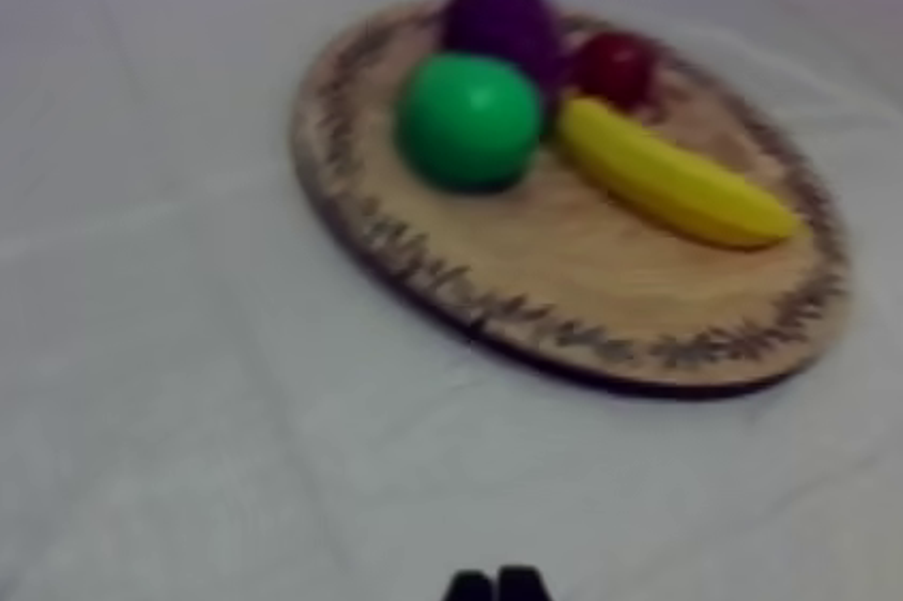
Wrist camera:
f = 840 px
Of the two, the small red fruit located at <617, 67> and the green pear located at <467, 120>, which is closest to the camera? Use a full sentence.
Comparing the small red fruit located at <617, 67> and the green pear located at <467, 120>, the smaller distance from the camera belongs to the green pear.
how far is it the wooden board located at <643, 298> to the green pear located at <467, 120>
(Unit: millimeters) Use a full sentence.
In the real scene, the wooden board located at <643, 298> and the green pear located at <467, 120> are separated by 112 mm, point to point.
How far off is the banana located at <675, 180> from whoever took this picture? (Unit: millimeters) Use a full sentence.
The distance between the lens and the banana located at <675, 180> is 389 mm.
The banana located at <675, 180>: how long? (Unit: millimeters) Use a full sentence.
Measured along its longest side, the banana located at <675, 180> is about 130 mm.
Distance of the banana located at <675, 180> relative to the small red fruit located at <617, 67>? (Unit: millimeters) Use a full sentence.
Measured in 3D, the distance from the small red fruit located at <617, 67> to the banana located at <675, 180> is 91 mm.
